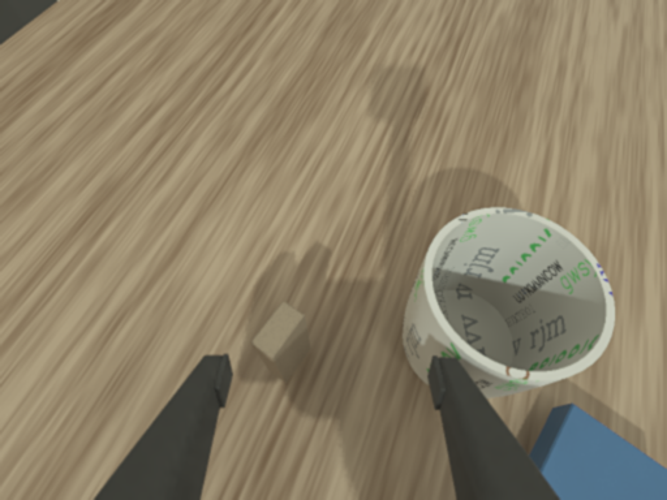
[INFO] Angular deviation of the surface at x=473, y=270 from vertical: 5°
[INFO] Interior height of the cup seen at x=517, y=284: 74 mm
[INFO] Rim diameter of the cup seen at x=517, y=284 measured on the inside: 66 mm
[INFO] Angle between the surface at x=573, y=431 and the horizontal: 0°
